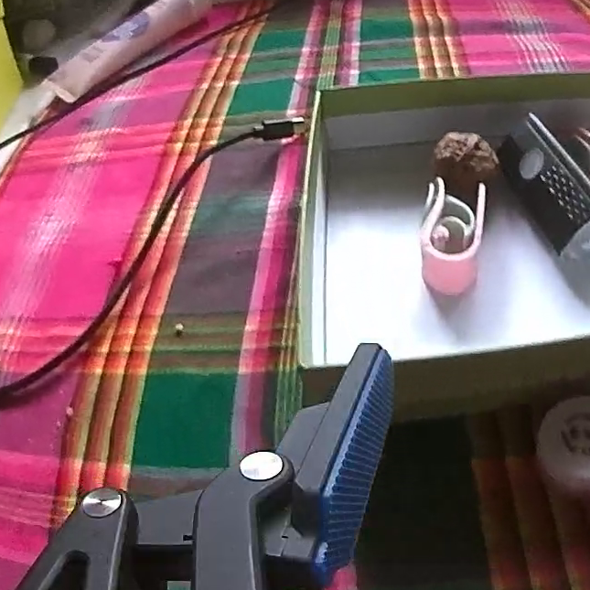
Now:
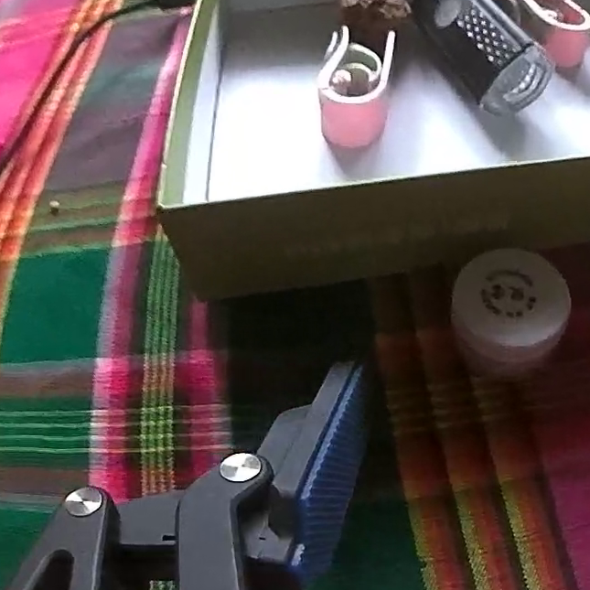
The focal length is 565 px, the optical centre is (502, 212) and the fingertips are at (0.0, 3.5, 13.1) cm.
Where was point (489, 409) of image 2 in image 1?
[563, 524]
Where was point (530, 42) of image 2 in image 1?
out of view
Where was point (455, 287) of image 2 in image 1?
[540, 428]
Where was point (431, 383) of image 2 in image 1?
[517, 501]
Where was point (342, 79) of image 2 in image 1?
[441, 234]
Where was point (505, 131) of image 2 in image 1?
[582, 277]
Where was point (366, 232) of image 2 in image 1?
[467, 381]
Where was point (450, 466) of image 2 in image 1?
[530, 567]
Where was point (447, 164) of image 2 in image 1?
[532, 310]
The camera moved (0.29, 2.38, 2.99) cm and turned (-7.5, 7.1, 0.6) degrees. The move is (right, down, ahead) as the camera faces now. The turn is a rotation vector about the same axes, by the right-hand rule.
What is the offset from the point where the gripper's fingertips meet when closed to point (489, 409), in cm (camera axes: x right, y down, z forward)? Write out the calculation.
Same point in image 1: (563, 524)
Lens distortion: too large to triangulate
Depth by eye ≈ 12.6 cm
Right of the camera ≈ -0.3 cm
Down from the camera ≈ 4.6 cm
From the fingertips = (right, down, depth) - fingertips = (-0.3, 4.6, 12.6) - (0.0, 3.5, 13.1) = (-0.3, 1.1, -0.5) cm
Between the fingers? yes
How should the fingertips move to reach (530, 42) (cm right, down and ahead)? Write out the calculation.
Same point in image 1: out of view, so can't triangulate
Depth by eye ≈ 17.5 cm
Right of the camera ≈ 0.9 cm
Down from the camera ≈ -5.5 cm
From the fingertips = (right, down, depth) - fingertips = (0.9, -5.5, 17.5) - (0.0, 3.5, 13.1) = (0.9, -9.0, 4.4) cm
Between the fingers? no
